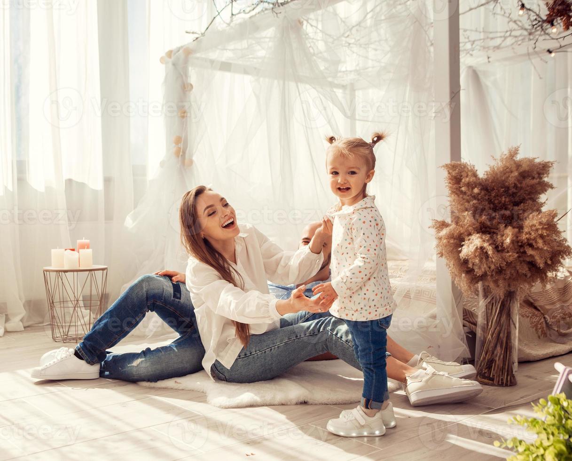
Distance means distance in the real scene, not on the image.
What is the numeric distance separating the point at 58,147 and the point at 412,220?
6.45 ft

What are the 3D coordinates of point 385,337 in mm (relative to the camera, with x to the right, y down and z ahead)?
(258, 276, 1472)

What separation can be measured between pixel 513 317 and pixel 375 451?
2.65 feet

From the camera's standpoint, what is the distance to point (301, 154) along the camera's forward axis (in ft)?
8.33

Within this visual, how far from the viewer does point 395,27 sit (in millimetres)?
2266

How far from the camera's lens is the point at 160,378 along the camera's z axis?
76.2 inches

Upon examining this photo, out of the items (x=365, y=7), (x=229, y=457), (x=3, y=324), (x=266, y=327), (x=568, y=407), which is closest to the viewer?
(x=568, y=407)

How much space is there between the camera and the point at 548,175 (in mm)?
1868

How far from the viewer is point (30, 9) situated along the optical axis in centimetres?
301

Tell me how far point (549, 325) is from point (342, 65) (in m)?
1.42

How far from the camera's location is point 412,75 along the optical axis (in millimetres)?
2230

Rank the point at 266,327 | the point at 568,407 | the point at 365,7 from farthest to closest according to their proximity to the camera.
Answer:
the point at 365,7 > the point at 266,327 > the point at 568,407

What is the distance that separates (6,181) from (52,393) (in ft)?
5.09

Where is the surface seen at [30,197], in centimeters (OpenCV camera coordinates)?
(-139, -18, 308)

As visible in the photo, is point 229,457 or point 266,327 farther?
point 266,327

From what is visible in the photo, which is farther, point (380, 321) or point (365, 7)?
point (365, 7)

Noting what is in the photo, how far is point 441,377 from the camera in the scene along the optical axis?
65.7 inches

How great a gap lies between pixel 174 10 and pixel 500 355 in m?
2.42

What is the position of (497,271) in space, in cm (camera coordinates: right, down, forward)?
(68, 13, 183)

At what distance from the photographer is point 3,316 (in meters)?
2.94

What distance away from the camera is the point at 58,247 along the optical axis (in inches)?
122

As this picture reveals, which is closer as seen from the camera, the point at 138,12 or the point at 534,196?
the point at 534,196

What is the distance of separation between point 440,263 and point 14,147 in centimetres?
226
